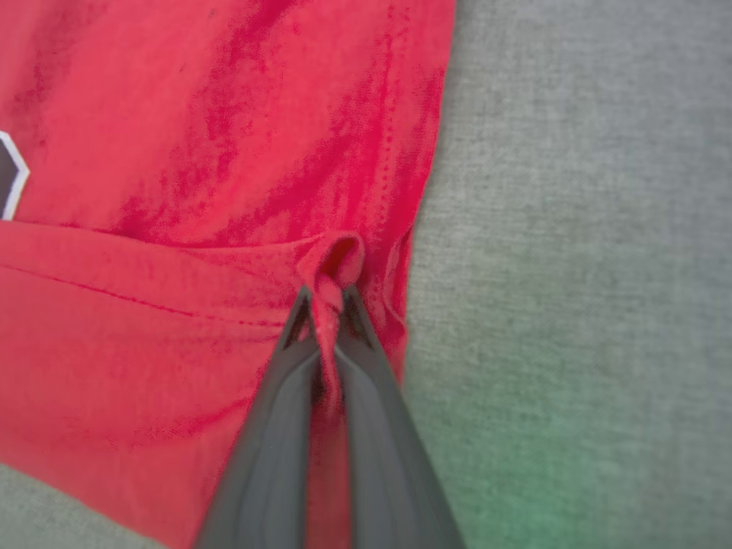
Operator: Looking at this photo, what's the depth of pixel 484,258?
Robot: ~0.097 metres.
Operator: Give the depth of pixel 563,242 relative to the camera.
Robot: ~0.096 metres.
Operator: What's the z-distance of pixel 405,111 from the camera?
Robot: ~0.101 metres.
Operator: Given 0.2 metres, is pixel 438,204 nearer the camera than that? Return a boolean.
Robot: True
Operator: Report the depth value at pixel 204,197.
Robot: ~0.106 metres.
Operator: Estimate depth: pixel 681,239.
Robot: ~0.094 metres.
